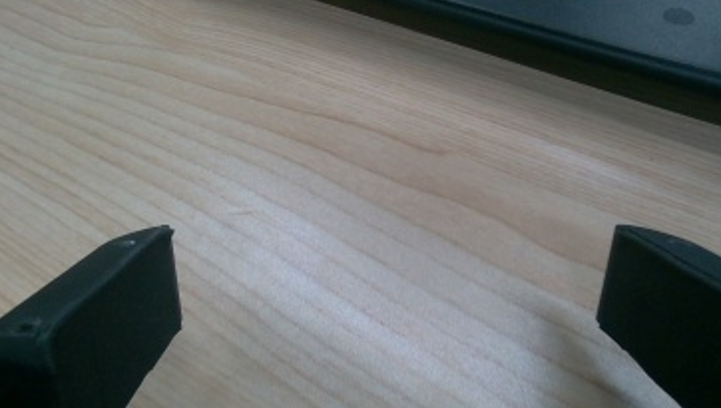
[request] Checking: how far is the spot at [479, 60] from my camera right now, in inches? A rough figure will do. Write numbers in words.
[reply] Six inches
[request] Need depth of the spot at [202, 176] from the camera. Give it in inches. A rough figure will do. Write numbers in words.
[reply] Five inches
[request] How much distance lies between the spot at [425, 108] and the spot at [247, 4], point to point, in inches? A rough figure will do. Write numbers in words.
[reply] Four inches
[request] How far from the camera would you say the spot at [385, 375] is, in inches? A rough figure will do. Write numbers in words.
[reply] Four inches
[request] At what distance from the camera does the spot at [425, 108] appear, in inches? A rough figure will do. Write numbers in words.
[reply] Six inches
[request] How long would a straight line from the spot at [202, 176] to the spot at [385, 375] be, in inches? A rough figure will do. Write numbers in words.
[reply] Three inches
